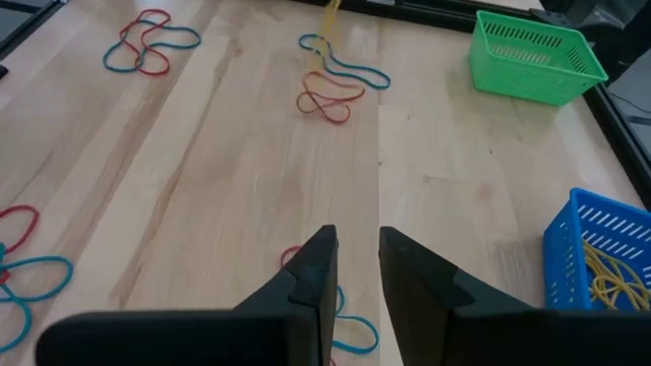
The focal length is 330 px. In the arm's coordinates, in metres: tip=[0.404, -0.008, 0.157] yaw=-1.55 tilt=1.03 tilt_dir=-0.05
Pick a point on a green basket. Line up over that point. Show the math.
Green basket: at (527, 70)
Spot straight below the gripper: (314, 349)
Gap right in the image ~ 0.249 m
Gap up in the image ~ 0.308 m
Image right, in the arm's axes = (cos(yaw), sin(yaw)) = (cos(-1.55), sin(-1.55)) = (0.021, -1.000)
Image up, in the arm's axes = (-sin(yaw), cos(yaw)) = (1.000, 0.021)
Move = gap right * image right + gap up * image up = 0.249 * (0.021, -1.000) + 0.308 * (1.000, 0.021) = (0.313, -0.243) m
New position = tip + move = (0.404, -0.008) + (0.313, -0.243) = (0.717, -0.251) m
Length of the move = sqrt(0.313**2 + (-0.243)**2) = 0.396 m
Lined up to begin with (within 0.02 m)? 0.396 >= 0.02, so no
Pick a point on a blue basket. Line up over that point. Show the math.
Blue basket: at (595, 219)
Spot straight below the gripper: (314, 349)
Gap right in the image ~ 0.246 m
Gap up in the image ~ 0.106 m
Image right, in the arm's axes = (cos(yaw), sin(yaw)) = (cos(-1.55), sin(-1.55)) = (0.021, -1.000)
Image up, in the arm's axes = (-sin(yaw), cos(yaw)) = (1.000, 0.021)
Move = gap right * image right + gap up * image up = 0.246 * (0.021, -1.000) + 0.106 * (1.000, 0.021) = (0.111, -0.244) m
New position = tip + move = (0.404, -0.008) + (0.111, -0.244) = (0.515, -0.252) m
Length of the move = sqrt(0.111**2 + (-0.244)**2) = 0.268 m
Lined up to begin with (within 0.02 m)? 0.268 >= 0.02, so no
